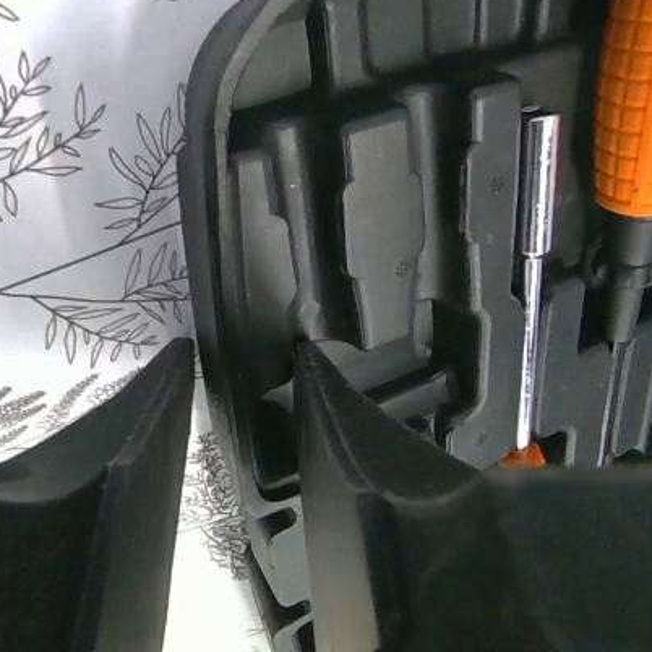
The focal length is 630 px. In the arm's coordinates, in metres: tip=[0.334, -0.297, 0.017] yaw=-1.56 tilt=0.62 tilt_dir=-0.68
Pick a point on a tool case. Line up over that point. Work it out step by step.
Tool case: pixel (360, 91)
Going straight down, the gripper lands at: (239, 350)
Error right in the image: about 0.024 m
Error up in the image: about 0.059 m
Image right, in the arm's axes = (cos(yaw), sin(yaw)) = (cos(-1.56), sin(-1.56)) = (0.011, -1.000)
Image up, in the arm's axes = (-sin(yaw), cos(yaw)) = (1.000, 0.011)
Move = error right * image right + error up * image up = 0.024 * (0.011, -1.000) + 0.059 * (1.000, 0.011) = (0.059, -0.023) m
Target = tip + move = (0.334, -0.297) + (0.059, -0.023) = (0.393, -0.320) m
Distance to move = sqrt(0.059^2 + (-0.023)^2) = 0.063 m
Already lined up (within 0.02 m)? 0.063 >= 0.02, so no
